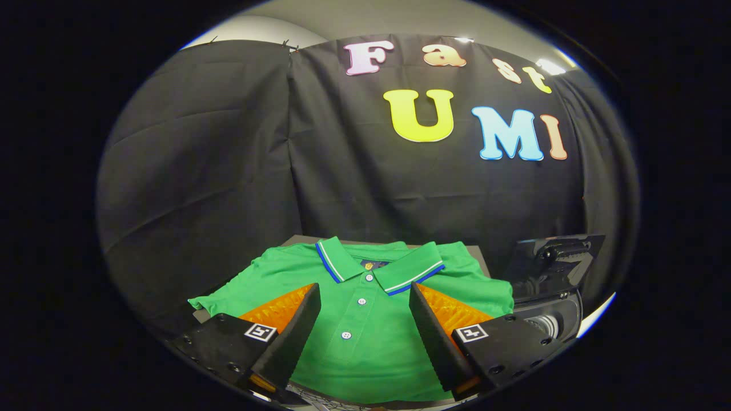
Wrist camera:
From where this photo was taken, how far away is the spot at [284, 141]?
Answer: ~28.8in.
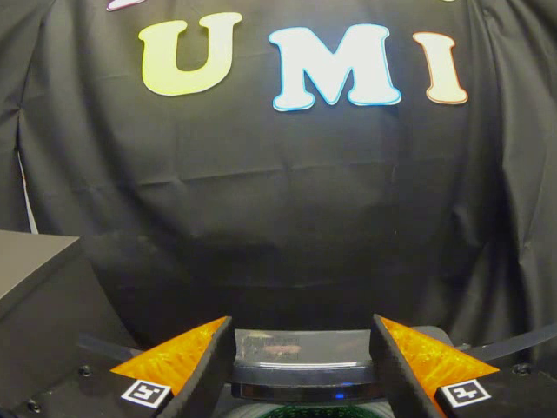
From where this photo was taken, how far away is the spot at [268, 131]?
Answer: ~30.5in.
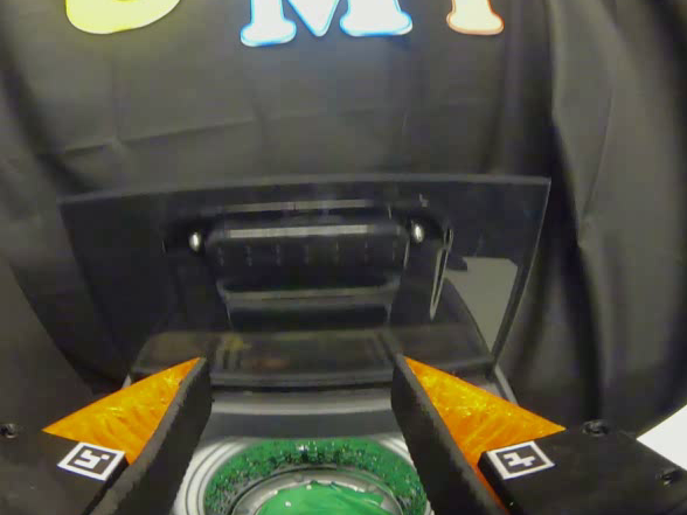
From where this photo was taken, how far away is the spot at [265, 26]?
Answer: ~25.3in.
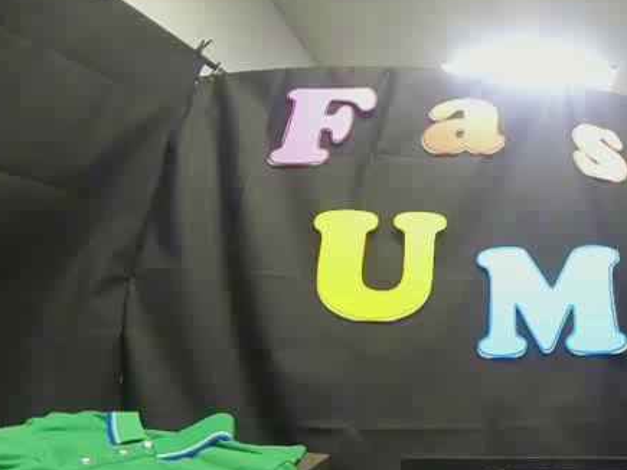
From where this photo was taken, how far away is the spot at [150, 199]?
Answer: ~49.8in.
